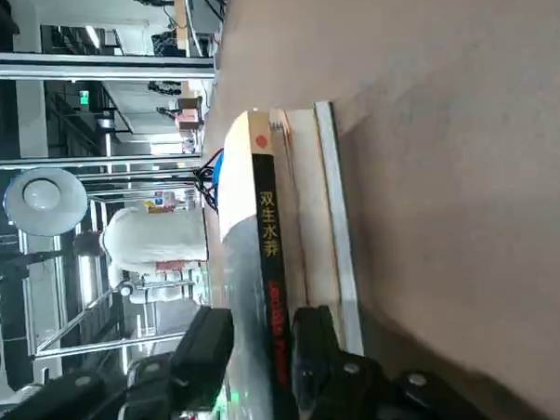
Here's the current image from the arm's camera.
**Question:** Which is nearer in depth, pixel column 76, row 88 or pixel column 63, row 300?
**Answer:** That would be pixel column 63, row 300.

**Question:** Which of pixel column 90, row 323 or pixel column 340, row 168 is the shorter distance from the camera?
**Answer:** Pixel column 340, row 168 is closer.

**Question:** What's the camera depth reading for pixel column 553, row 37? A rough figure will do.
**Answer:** Roughly 81 millimeters.

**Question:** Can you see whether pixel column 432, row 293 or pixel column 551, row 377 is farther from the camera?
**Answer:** Pixel column 432, row 293, it's more distant.

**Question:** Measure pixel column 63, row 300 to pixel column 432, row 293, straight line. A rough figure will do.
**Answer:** 4539 millimeters

